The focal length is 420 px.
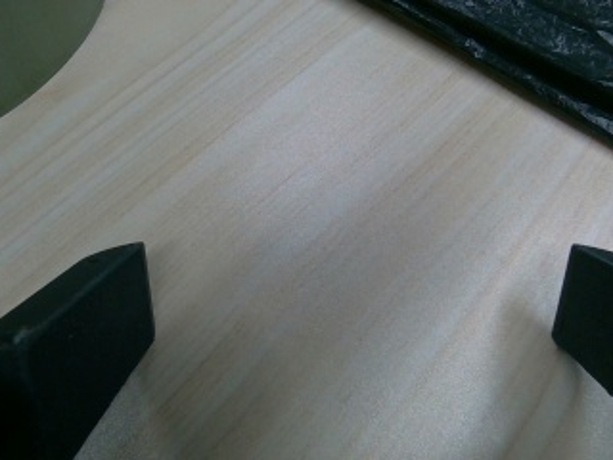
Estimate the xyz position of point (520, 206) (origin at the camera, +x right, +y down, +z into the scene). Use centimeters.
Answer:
(5.9, -0.7, 11.2)

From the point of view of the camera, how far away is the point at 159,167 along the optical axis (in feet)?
0.395

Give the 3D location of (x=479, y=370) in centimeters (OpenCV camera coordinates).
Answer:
(4.0, 3.2, 9.4)

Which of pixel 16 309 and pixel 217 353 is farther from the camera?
pixel 217 353

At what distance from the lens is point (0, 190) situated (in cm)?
11.8

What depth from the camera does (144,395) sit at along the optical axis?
0.093 meters

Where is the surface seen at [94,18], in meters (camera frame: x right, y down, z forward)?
(-0.075, -0.075, 0.148)

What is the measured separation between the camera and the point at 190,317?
0.101 m

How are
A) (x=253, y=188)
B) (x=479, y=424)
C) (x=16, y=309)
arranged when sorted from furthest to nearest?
(x=253, y=188)
(x=479, y=424)
(x=16, y=309)

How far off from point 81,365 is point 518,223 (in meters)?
0.105

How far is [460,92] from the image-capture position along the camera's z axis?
0.131 m

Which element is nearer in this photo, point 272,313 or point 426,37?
point 272,313

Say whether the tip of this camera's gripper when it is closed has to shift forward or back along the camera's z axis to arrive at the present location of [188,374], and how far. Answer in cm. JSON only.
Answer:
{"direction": "back", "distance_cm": 1.9}

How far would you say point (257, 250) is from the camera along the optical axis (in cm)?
10.8

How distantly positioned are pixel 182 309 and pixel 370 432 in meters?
0.052

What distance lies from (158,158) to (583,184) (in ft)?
0.400

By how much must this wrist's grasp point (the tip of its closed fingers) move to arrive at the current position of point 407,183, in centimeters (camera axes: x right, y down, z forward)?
(1.6, -2.1, 0.3)

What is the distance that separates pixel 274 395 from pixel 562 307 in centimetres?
6.4

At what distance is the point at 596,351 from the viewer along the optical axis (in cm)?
7.5

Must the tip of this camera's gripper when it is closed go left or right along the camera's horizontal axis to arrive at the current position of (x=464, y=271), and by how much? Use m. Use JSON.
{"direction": "right", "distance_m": 0.028}

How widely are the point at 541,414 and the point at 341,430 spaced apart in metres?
0.044

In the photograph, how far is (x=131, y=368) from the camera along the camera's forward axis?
0.261 feet

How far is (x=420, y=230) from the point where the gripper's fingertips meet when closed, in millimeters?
20

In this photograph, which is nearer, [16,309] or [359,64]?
[16,309]

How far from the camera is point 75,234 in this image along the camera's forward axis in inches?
4.37

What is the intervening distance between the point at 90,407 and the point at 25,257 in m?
0.059

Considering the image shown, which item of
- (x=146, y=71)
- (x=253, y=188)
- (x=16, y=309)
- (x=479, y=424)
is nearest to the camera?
(x=16, y=309)
